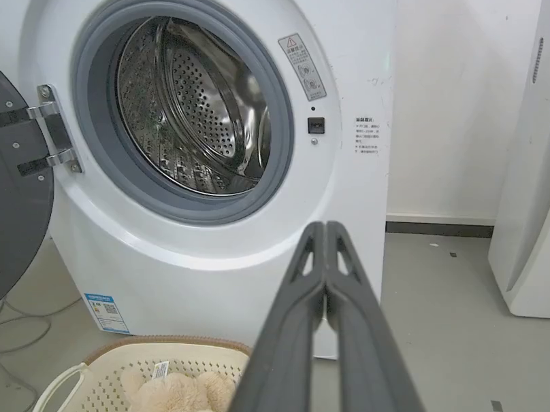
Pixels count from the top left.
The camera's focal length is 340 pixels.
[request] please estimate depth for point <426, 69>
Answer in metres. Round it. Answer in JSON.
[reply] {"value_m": 0.80}
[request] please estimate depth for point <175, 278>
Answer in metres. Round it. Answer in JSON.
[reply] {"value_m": 0.63}
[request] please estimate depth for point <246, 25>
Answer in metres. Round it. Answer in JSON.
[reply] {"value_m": 0.42}
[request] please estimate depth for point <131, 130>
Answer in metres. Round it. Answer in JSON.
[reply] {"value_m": 0.63}
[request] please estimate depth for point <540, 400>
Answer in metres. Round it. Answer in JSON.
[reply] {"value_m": 0.52}
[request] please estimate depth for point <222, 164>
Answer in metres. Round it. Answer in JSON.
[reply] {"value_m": 0.92}
